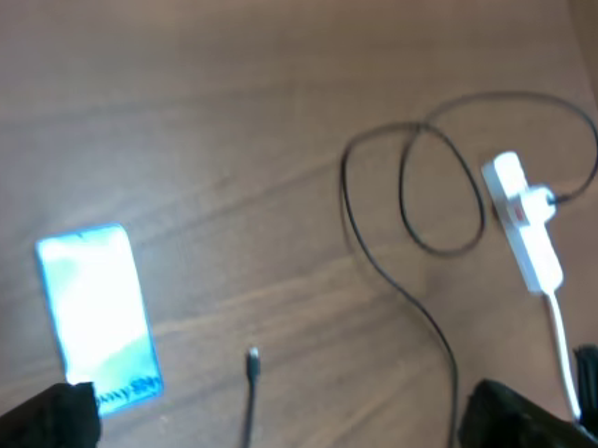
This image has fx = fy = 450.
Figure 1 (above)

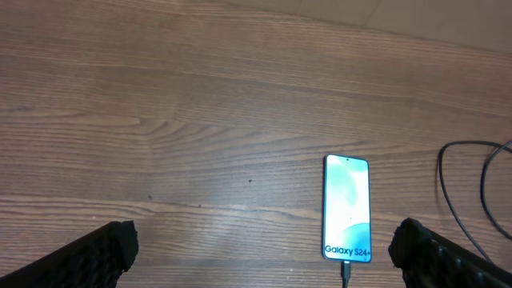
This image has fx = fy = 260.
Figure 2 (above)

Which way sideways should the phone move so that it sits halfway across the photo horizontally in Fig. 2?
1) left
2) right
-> 1)
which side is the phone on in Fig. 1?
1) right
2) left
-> 2)
